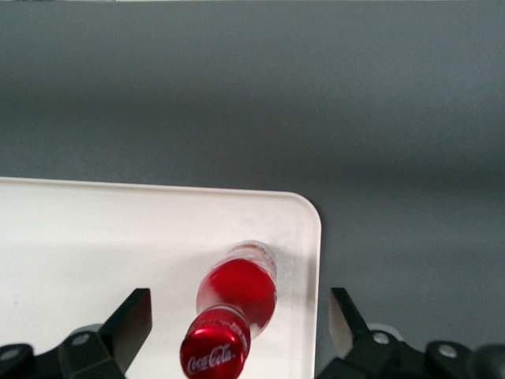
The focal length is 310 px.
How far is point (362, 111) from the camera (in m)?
0.32
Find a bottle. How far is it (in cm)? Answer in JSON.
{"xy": [237, 295], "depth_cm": 17.5}
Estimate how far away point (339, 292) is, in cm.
13.0
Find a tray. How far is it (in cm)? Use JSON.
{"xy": [83, 242], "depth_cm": 31.2}
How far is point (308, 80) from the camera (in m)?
0.32
